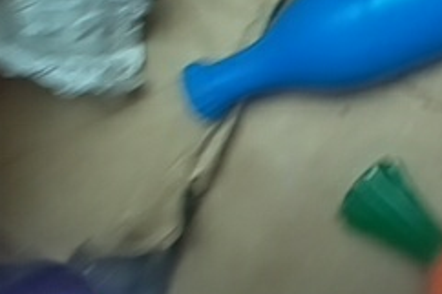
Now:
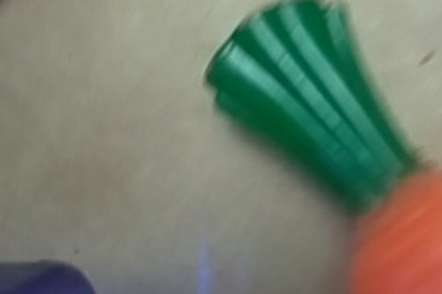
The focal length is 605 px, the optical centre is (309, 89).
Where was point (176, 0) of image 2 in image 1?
[306, 168]
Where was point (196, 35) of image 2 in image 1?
[320, 185]
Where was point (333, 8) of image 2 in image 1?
[398, 163]
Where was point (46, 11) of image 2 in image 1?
[237, 187]
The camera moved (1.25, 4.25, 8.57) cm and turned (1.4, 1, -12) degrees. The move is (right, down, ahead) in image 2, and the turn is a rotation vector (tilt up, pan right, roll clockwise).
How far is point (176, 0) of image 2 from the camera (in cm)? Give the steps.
Same point in image 1: (306, 168)
Lens distortion: small
With the camera's turn undone = (306, 168) rotated by (-1.4, -1, 12) degrees = (278, 180)
Shift in y = 180 − 0 = 180 px
Pixels from centre = 180 − 89 = 91 px
Depth = (focal length × move down − pixels from centre × move ahead) / shift = (605 × 4.25 − 91 × 8.57) / 180 = (2571.25 − 779.87) / 180 = 1791.38 / 180 = 10.0 cm
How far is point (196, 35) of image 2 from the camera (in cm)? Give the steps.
Same point in image 1: (320, 185)
Lens distortion: small
With the camera's turn undone = (320, 185) rotated by (-1.4, -1, 12) degrees = (288, 199)
Shift in y = 199 − 35 = 164 px
Pixels from centre = 199 − 89 = 110 px
Depth = (focal length × move down − pixels from centre × move ahead) / shift = (605 × 4.25 − 110 × 8.57) / 164 = (2571.25 − 942.7) / 164 = 1628.55 / 164 = 9.9 cm
